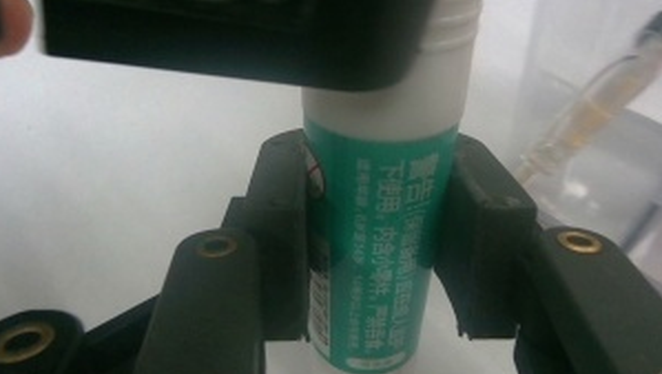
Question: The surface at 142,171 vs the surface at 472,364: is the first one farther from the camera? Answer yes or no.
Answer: yes

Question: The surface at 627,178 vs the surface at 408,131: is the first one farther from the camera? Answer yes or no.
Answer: yes

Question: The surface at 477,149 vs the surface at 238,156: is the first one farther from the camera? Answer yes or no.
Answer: no

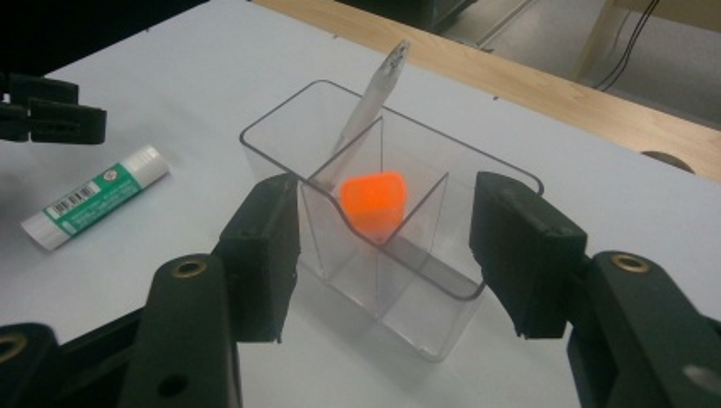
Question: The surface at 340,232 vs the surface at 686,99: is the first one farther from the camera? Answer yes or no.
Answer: no

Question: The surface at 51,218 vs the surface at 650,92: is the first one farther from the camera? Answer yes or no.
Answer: no

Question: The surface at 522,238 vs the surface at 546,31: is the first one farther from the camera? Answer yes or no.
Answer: no

